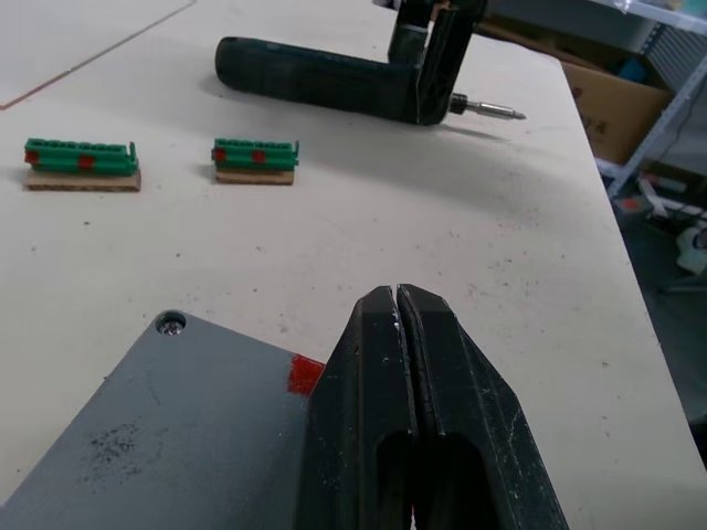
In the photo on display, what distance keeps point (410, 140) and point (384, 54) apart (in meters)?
0.163

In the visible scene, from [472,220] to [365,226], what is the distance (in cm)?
7.4

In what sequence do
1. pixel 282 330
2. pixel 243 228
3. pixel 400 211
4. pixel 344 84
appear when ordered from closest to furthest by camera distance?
pixel 282 330 → pixel 243 228 → pixel 400 211 → pixel 344 84

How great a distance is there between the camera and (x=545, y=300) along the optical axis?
0.773ft

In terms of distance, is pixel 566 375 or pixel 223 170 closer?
pixel 566 375

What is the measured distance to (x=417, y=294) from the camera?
8.6 cm

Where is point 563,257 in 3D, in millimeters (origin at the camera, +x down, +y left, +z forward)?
(-4, -130, 267)

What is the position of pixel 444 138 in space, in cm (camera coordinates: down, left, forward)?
(-9.8, -7.1, 34.0)

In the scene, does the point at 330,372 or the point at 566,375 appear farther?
the point at 566,375

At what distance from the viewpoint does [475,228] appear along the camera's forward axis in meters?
0.268

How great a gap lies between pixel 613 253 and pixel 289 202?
21.3cm

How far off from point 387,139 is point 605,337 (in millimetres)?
193

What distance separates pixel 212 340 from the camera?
115 millimetres

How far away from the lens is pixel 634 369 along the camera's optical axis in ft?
0.707

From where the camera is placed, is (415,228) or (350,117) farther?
(350,117)

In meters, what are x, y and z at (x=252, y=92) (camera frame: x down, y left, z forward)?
(-0.127, 0.075, 0.319)

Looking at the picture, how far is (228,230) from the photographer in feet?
0.723

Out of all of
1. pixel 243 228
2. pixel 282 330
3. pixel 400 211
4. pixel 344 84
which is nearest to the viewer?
pixel 282 330

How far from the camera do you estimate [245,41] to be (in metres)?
0.308

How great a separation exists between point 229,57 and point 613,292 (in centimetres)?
29.3

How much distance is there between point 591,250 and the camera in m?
0.281

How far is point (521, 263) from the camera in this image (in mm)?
254

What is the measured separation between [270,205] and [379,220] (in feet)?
0.206
